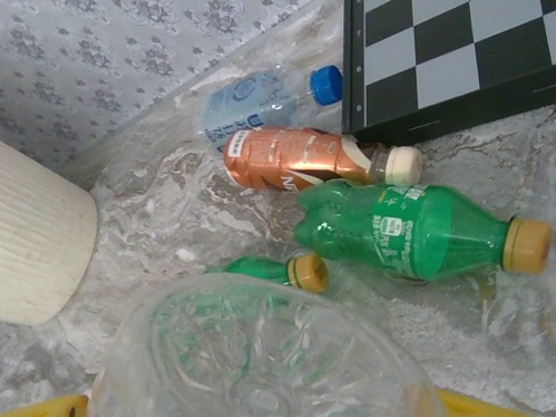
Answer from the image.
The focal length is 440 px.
(1) Which object has the smaller distance to the gripper's fingertips, the orange-brown bottle at (274,158) or the green label?
Solution: the green label
(2) To drag the green bottle at (425,233) across to the orange-brown bottle at (274,158), does it go up or down in the image?
Solution: up
(3) Which horizontal direction does the orange-brown bottle at (274,158) take toward the green bottle at (425,233) in this image, right or left?
Solution: right
(4) Would the fingertips end up short of the green bottle at (425,233) if the gripper moved forward exactly 4 in?
Solution: yes
